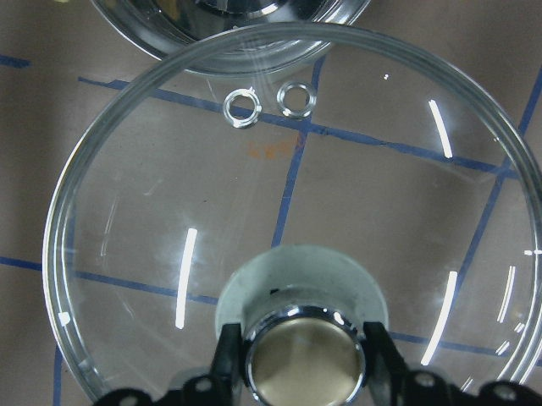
measured distance the surface at 322,160 to the surface at 155,188: 19.5 centimeters
the surface at 234,134 / the surface at 215,16 distance: 12.2 centimeters
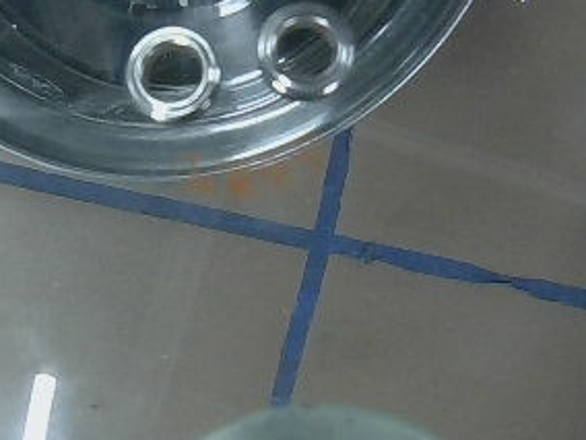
measured distance the surface at 374,292 to the surface at 174,286: 9.9 centimeters
the surface at 494,248 / the surface at 108,399 distance: 20.8 centimeters
